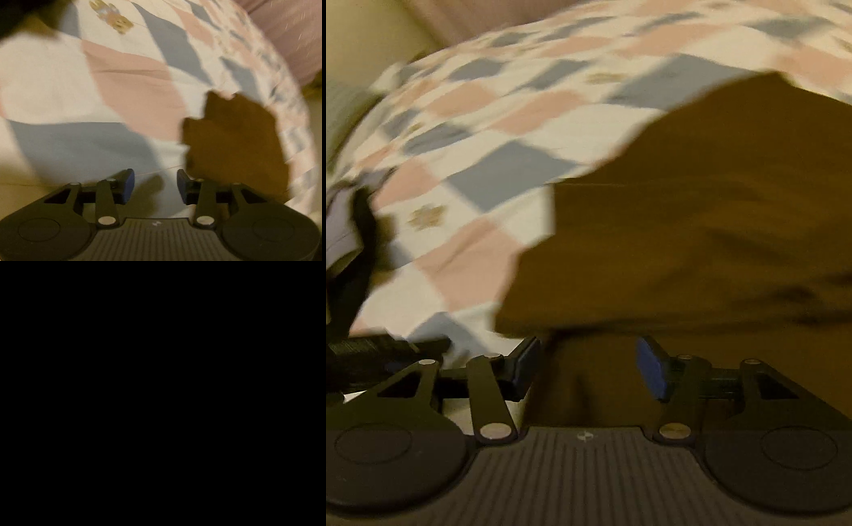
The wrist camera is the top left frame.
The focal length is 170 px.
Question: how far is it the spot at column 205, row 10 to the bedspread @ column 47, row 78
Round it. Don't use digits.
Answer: twenty-one inches

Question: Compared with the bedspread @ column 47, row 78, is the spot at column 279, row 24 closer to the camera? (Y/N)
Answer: N

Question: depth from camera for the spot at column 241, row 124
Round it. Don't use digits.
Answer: thirteen inches

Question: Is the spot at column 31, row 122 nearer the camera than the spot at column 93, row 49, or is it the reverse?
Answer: the spot at column 31, row 122

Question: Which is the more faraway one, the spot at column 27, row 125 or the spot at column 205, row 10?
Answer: the spot at column 205, row 10

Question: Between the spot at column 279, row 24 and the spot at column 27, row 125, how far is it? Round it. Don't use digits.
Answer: seventy-three inches

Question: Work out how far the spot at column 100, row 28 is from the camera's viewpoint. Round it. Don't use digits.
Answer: eight inches

